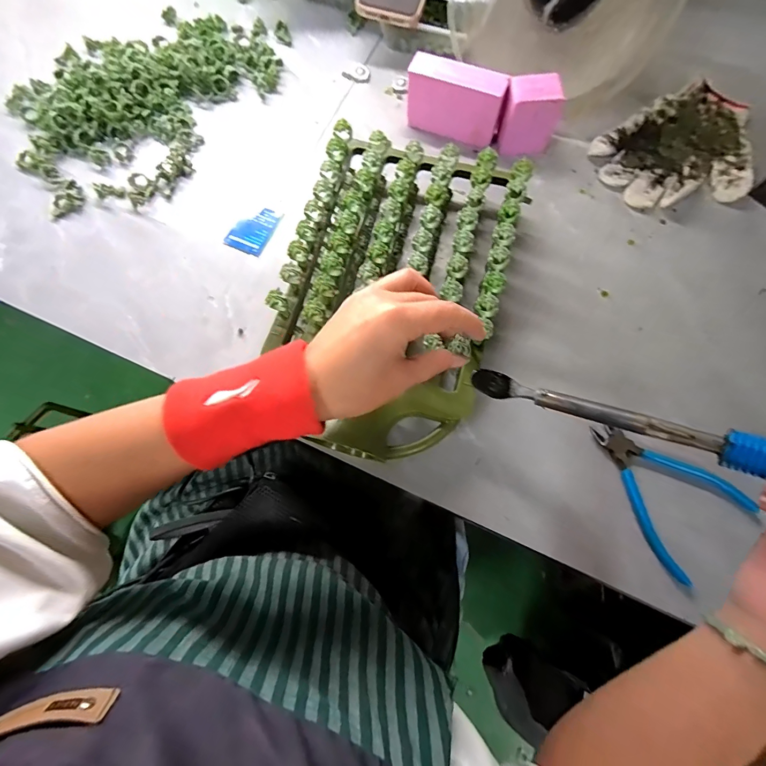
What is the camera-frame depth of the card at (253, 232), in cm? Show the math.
Edge pixels: (267, 208), (240, 251)
True size parallel to the image plane ≈ 6.0 cm
Size in the image = √((267 - 240)² + (251 - 208)²) = 51 px
Focal length ≈ 390 px
Distance = focal length · true size / size in the image = 390 · 6.0 / 51 = 45.9 cm
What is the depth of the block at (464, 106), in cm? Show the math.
Edge pixels: (407, 88), (500, 115)
True size parallel to the image plane ≈ 11.2 cm
Size in the image = √((500 - 407)² + (115 - 88)²) = 97 px
Distance = focal length · true size / size in the image = 390 · 11.2 / 97 = 45.0 cm
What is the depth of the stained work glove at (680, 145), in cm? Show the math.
Edge pixels: (587, 154), (752, 154)
True size parallel to the image plane ≈ 19.4 cm
Size in the image = 752 - 587 = 165 px
Distance = focal length · true size / size in the image = 390 · 19.4 / 165 = 45.9 cm
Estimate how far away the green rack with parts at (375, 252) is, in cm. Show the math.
Edge pixels: (447, 144), (362, 458)
True size parallel to the image plane ≈ 32.5 cm
Size in the image = √((447 - 362)² + (458 - 144)²) = 325 px
Distance = focal length · true size / size in the image = 390 · 32.5 / 325 = 39.0 cm
